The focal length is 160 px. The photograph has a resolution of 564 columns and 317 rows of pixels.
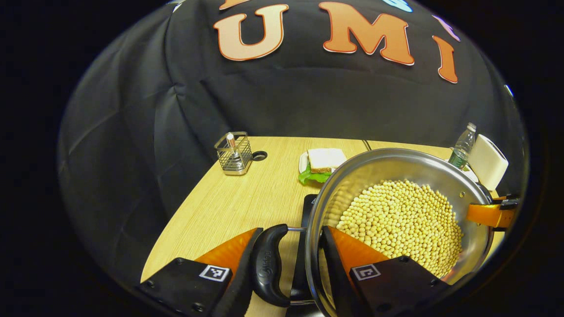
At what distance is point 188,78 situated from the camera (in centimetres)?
48.2

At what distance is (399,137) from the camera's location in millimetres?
510

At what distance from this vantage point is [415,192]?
16.8 centimetres

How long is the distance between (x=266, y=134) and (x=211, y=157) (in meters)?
0.298

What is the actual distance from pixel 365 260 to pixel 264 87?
59.8 centimetres

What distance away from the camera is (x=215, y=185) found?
39.9 cm

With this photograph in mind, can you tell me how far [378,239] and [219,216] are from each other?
30.7 centimetres

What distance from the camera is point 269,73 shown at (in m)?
0.480

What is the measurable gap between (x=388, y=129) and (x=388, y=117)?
0.061 meters

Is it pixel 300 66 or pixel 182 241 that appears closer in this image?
pixel 182 241

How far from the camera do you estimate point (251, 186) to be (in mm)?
387

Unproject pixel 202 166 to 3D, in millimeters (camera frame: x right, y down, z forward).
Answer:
(-377, 40, 674)

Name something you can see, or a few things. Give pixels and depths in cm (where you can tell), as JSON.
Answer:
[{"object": "wire basket", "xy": [233, 152]}, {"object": "black induction cooktop", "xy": [309, 205]}, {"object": "steel pot", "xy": [391, 159], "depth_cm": 17.6}, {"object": "plate", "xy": [303, 163], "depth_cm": 43.4}]

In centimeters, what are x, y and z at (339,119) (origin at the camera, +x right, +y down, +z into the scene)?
(21.4, -16.5, 54.0)

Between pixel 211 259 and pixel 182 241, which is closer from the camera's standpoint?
pixel 211 259

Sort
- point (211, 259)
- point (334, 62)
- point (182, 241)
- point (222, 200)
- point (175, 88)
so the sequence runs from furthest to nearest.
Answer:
point (175, 88) > point (334, 62) > point (222, 200) > point (182, 241) > point (211, 259)

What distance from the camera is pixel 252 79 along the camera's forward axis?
19.88 inches

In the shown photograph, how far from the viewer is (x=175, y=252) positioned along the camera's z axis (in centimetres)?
20.9
